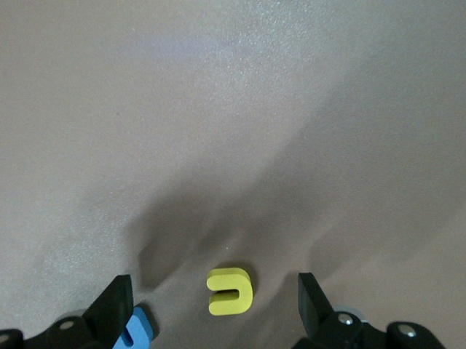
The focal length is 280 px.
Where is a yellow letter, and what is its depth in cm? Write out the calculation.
Location: (231, 290)
Opposite edges: (228, 268), (232, 314)
Size in the image = sqrt((232 - 228)^2 + (314 - 268)^2) = 46 px
Actual size ≈ 2.5 cm
Distance from the camera = focal length * actual size / size in the image = 280 * 2.5 / 46 = 15.2 cm
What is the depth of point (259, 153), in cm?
14.9
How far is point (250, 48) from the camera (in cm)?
14.2
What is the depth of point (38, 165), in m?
0.146
